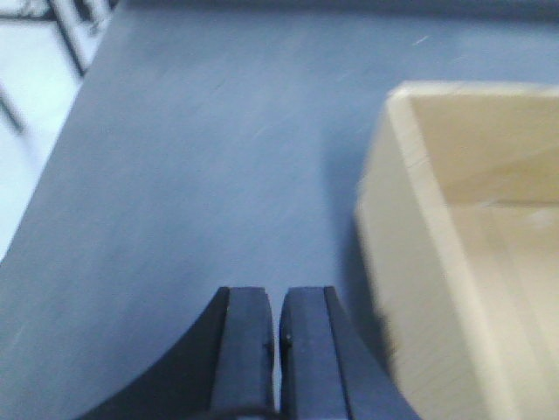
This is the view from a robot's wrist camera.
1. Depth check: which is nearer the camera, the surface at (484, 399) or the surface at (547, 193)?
surface at (484, 399)
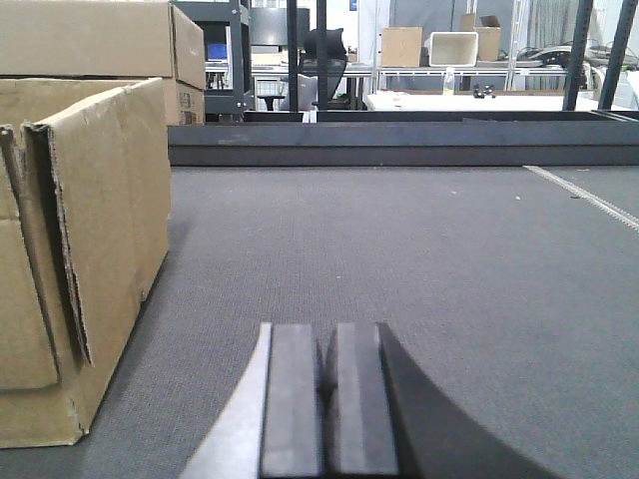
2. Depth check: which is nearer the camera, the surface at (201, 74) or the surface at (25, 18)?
surface at (25, 18)
